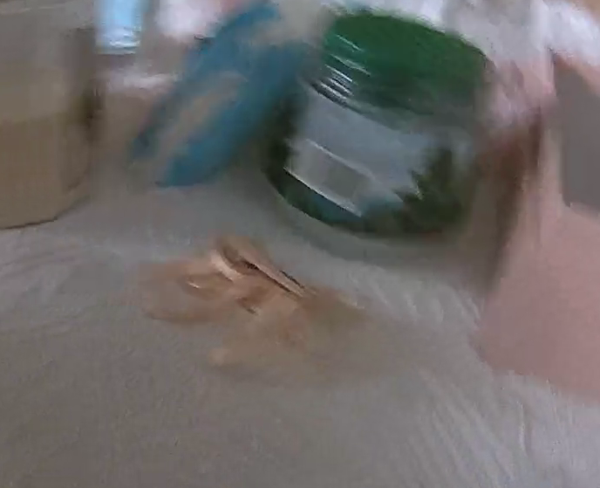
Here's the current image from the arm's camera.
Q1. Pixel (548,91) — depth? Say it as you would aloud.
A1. twenty-eight centimetres

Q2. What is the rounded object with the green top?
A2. It is a jar with a pale label.

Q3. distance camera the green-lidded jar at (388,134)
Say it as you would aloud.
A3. twenty-three centimetres

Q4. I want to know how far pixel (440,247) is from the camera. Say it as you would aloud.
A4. twenty-six centimetres

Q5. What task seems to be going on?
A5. Unclear, perhaps handling items on a table

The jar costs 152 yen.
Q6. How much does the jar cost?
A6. 152 yen

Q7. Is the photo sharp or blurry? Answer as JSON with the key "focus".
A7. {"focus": "blurry"}

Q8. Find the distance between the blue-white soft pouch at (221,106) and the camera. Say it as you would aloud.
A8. twenty-five centimetres

